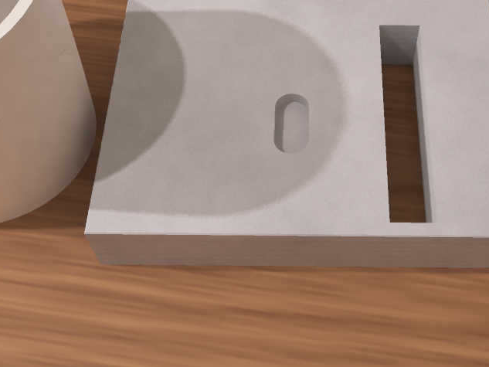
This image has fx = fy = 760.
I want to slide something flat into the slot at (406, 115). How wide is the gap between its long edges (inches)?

0.7

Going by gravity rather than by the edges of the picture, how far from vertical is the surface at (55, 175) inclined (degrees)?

4

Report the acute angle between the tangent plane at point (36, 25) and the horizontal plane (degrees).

90

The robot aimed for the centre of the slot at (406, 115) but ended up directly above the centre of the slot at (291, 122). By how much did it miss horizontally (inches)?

1.9

